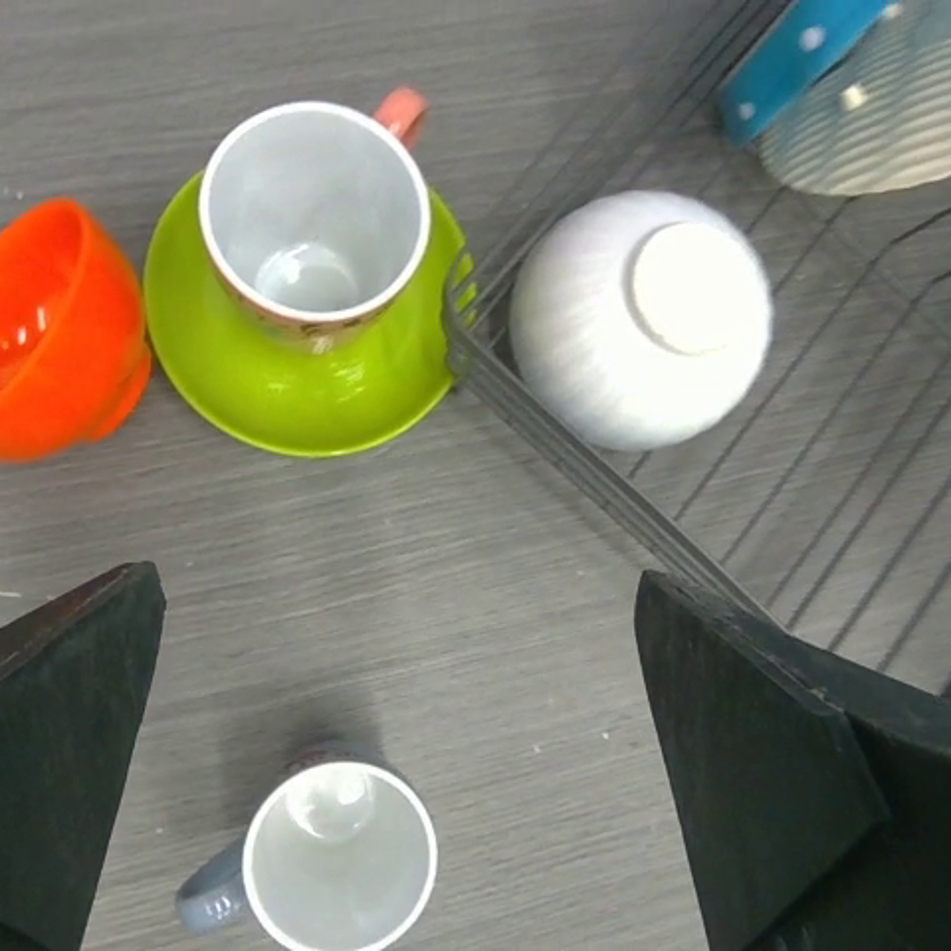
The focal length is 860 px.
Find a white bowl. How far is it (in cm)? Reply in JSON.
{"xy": [640, 306], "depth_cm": 33.9}
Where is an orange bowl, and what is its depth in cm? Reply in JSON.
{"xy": [34, 357], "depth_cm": 29.3}
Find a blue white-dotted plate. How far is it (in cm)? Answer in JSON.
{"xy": [821, 44], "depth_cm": 32.6}
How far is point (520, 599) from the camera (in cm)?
41.1
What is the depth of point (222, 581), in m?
0.390
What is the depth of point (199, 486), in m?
0.393
